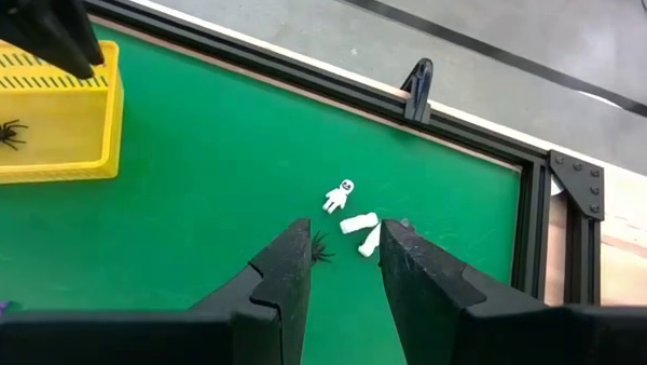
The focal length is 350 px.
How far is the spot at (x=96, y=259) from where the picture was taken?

Approx. 28.1 cm

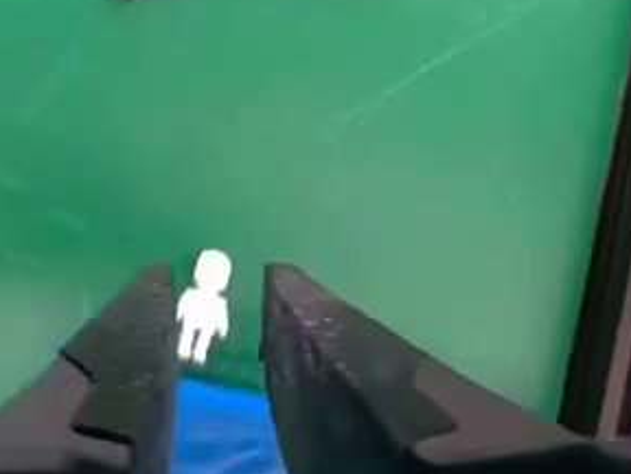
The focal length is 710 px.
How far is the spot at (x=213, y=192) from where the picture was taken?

Approx. 24.2 cm

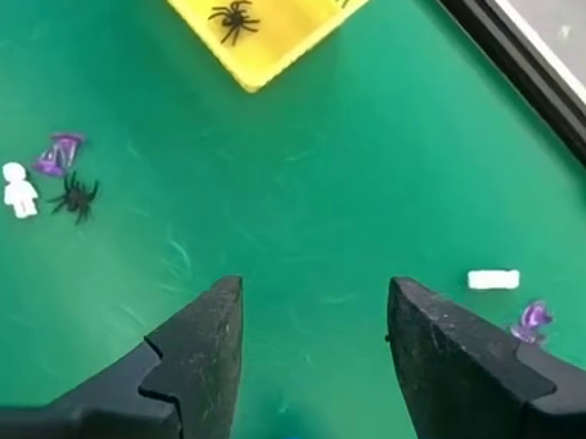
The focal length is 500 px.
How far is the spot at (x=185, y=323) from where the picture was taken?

Approx. 8.0 cm

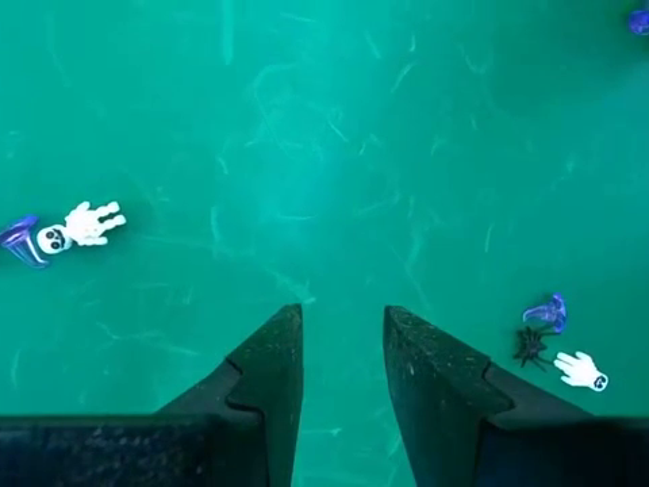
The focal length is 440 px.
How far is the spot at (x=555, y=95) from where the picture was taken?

Approx. 26.3 cm

